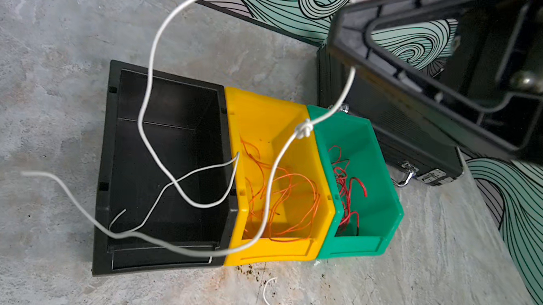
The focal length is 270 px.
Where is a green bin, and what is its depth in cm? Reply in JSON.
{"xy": [347, 131], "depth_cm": 42.0}
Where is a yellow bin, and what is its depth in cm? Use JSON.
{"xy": [262, 118], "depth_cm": 35.9}
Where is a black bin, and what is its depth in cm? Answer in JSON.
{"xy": [187, 123], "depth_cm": 35.0}
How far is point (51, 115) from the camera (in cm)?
29.8
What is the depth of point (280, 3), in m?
0.552
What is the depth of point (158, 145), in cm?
33.2
